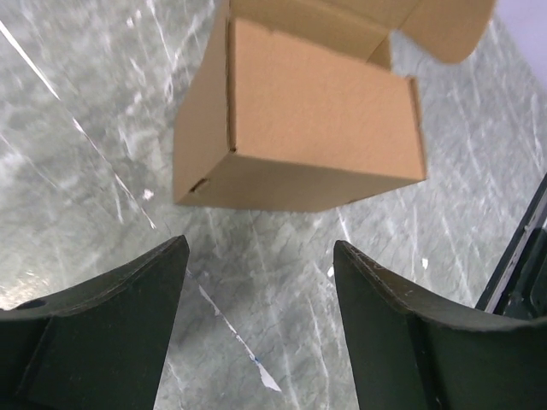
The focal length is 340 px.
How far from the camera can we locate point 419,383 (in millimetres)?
64

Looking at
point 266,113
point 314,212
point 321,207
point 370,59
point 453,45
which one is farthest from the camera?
point 314,212

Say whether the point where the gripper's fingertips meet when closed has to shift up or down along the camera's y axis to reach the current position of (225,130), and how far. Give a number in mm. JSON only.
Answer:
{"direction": "up", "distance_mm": 48}

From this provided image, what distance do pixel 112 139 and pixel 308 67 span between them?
5.05 inches

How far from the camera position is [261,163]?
0.139 m

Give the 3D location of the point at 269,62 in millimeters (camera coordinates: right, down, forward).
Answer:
(-1, -61, 141)

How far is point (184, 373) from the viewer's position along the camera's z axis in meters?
0.192

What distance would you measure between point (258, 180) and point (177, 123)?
8.5 centimetres

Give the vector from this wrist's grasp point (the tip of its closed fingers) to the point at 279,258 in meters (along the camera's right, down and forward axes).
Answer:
(0.011, 0.019, 0.088)

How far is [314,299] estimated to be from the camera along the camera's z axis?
0.243 m

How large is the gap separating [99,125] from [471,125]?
0.397 m

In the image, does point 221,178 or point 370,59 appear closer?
point 221,178

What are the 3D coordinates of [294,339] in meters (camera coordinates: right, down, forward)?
(0.015, 0.091, 0.229)

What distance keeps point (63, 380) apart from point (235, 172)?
0.332 ft

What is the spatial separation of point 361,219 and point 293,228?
6.7cm

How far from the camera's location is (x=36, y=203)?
178 mm

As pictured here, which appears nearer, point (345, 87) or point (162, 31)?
point (345, 87)

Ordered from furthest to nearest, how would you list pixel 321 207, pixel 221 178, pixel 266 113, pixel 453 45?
pixel 321 207 → pixel 453 45 → pixel 221 178 → pixel 266 113

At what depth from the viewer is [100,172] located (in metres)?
0.197

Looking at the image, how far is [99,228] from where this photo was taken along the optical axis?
0.622ft

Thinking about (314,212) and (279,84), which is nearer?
(279,84)

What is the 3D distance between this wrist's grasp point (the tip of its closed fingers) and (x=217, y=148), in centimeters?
4.7

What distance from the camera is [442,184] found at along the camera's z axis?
0.343 m

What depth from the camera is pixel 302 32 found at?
0.186 metres

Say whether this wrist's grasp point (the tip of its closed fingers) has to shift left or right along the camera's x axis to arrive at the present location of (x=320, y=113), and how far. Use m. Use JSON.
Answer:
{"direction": "right", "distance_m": 0.028}

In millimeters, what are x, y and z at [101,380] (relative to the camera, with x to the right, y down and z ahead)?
(-40, 41, 78)

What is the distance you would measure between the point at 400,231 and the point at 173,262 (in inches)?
9.01
